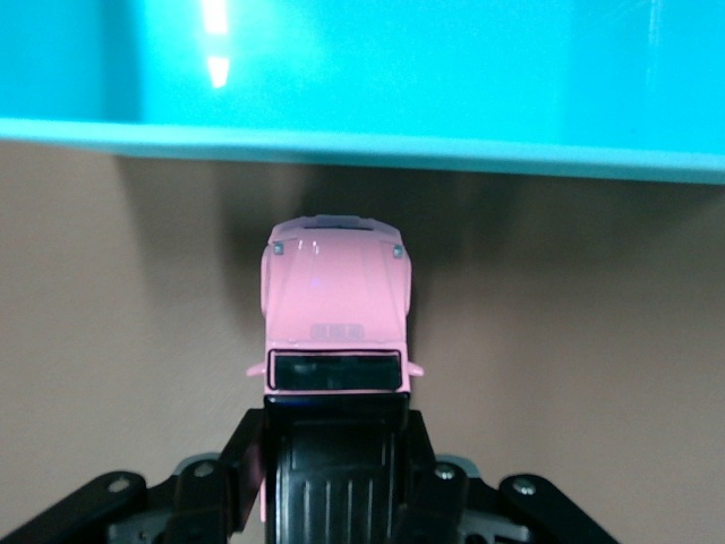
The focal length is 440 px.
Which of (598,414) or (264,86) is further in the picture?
(598,414)

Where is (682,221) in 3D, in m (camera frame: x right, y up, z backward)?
(0.152, 0.025, -0.208)

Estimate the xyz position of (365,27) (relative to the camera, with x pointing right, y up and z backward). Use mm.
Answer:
(0, 105, -186)

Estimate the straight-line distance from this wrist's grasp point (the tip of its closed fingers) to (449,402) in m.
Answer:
0.067

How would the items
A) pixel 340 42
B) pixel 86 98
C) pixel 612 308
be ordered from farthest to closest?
pixel 612 308 → pixel 340 42 → pixel 86 98

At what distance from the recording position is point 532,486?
0.345 ft

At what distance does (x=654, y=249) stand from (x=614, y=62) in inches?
3.51

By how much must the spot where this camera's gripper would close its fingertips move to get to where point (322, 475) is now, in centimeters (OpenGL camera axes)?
(-0.2, -0.2, 2.9)

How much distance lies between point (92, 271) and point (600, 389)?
9.52 inches

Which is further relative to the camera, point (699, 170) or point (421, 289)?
point (421, 289)

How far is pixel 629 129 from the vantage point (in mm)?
203

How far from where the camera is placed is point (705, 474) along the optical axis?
22.6 centimetres

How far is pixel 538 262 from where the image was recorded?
8.03 inches

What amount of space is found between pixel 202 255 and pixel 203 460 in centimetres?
9.5

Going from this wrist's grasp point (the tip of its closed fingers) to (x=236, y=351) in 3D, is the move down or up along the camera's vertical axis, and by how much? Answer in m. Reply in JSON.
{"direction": "up", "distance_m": 0.025}

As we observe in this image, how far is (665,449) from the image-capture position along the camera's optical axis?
22.2 cm

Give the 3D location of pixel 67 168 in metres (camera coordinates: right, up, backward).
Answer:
(-0.123, 0.044, -0.180)

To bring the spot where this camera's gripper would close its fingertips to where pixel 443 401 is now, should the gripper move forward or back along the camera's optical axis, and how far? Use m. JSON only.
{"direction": "forward", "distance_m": 0.044}

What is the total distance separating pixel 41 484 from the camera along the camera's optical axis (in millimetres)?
194

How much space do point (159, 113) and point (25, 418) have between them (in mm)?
145

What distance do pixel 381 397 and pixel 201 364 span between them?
96 millimetres

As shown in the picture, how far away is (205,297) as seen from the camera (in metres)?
0.191

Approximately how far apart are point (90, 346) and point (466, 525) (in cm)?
17.0

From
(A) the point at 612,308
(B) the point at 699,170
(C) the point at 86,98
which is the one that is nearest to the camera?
(B) the point at 699,170

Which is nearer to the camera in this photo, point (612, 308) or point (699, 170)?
point (699, 170)

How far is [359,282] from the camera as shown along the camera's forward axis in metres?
0.151

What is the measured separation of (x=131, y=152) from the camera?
0.161 meters
